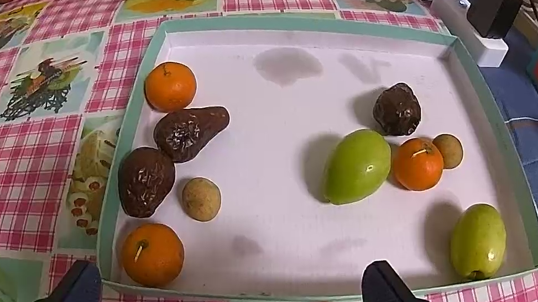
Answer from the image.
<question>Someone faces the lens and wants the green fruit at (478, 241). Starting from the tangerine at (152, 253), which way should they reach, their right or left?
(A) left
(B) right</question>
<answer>A</answer>
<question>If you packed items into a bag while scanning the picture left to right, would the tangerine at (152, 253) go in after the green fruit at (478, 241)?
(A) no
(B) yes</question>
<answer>A</answer>
